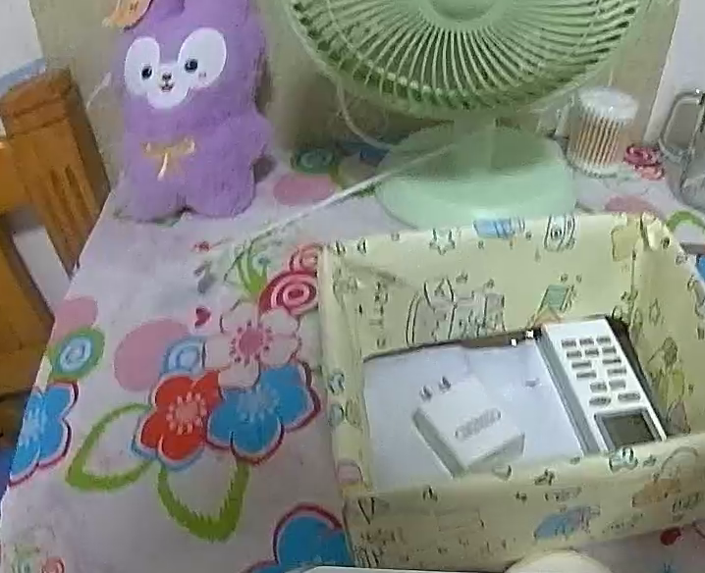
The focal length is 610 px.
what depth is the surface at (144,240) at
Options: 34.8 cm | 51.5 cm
51.5 cm

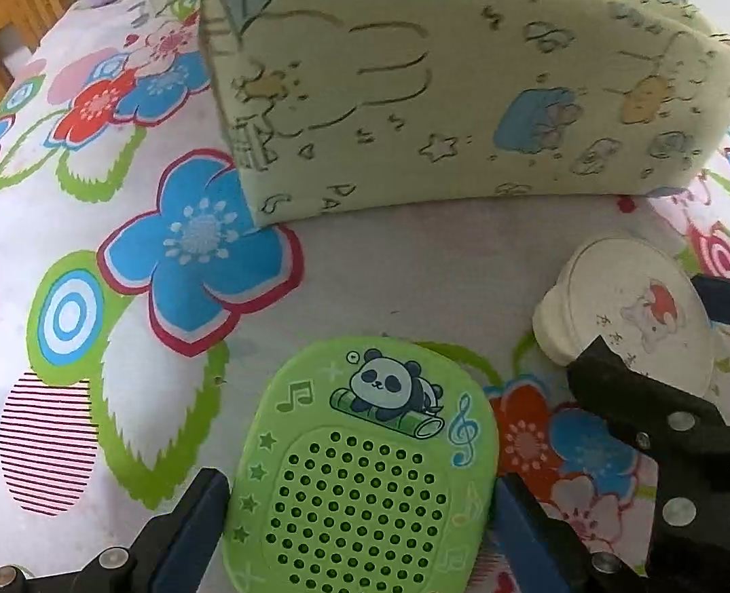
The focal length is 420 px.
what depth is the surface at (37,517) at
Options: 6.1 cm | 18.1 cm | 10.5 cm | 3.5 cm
10.5 cm

